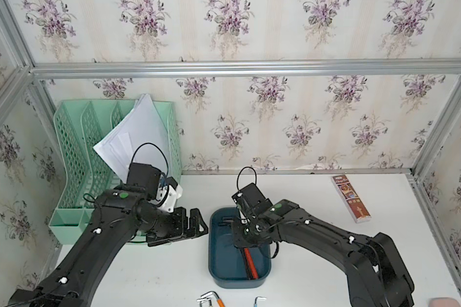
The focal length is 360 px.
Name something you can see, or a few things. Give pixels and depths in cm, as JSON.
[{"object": "orange handled hex key", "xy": [221, 305], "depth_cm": 92.2}, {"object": "blue handled hex key", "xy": [255, 306], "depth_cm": 92.5}, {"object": "green handled hex key", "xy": [199, 302], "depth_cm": 92.8}]
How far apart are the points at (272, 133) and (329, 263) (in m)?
0.632
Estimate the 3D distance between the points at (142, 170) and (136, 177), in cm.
1.8
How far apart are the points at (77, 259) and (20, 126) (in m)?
0.589
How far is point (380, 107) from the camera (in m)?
1.095
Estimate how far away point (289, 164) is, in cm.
125.4
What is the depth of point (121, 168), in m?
0.955
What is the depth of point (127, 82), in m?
1.020
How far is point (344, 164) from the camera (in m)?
1.274
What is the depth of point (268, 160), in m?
1.253
